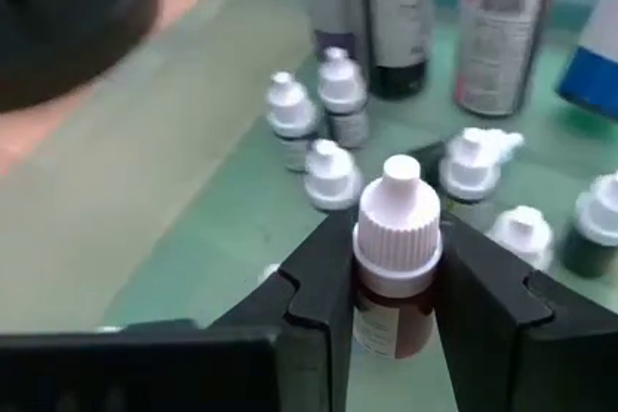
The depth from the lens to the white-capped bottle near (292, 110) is 0.184 metres.
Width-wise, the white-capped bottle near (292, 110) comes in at 0.020 metres.
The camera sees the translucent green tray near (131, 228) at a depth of 0.207 metres.
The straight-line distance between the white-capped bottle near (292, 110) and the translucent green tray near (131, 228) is 0.091 metres.
